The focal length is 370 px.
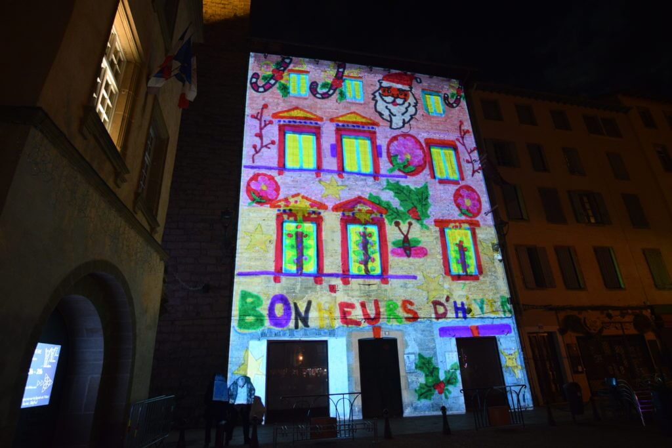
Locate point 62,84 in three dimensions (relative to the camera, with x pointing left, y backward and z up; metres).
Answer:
(3.06, -4.11, 1.55)

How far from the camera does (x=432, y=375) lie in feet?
40.2

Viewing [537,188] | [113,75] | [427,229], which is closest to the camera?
[113,75]

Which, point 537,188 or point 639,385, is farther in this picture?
point 537,188

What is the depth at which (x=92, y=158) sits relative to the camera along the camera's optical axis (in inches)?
195

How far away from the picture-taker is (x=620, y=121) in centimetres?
2053

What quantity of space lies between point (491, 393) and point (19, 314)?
13486mm

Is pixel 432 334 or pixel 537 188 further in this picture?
pixel 537 188

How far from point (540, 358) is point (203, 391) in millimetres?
11910

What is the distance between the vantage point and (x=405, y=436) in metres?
8.53

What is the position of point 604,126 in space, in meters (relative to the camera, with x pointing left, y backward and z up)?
(-14.61, -20.08, 5.29)

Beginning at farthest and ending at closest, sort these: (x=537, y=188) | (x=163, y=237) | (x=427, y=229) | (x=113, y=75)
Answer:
(x=537, y=188) → (x=427, y=229) → (x=163, y=237) → (x=113, y=75)

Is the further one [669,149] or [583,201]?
[669,149]

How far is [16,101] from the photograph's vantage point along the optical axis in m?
3.69

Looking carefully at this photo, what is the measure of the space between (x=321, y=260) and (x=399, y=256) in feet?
9.54

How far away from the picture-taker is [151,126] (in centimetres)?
792

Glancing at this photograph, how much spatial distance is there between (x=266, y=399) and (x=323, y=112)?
1076 cm

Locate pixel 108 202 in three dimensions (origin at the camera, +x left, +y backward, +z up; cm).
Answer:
(335, -542, 32)

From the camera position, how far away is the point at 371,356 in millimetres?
12250

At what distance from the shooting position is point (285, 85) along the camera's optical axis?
15250 mm

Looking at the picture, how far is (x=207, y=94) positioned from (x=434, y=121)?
9.63m

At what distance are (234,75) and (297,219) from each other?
6732 mm

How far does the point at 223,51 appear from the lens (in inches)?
603
